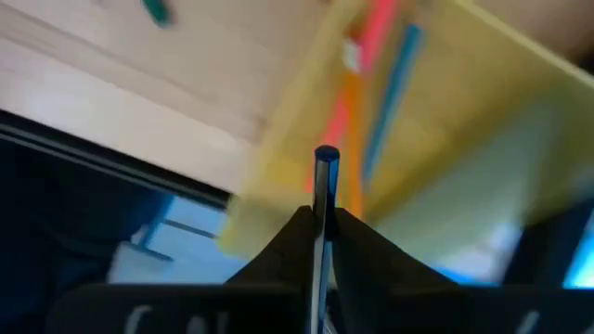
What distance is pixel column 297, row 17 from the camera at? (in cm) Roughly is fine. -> 15
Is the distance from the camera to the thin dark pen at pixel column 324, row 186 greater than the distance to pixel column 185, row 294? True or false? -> True
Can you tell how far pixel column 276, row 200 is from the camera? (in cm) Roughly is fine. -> 26
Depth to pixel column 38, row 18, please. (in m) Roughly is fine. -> 0.16
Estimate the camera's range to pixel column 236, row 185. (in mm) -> 263
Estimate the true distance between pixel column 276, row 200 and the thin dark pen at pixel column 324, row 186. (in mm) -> 169
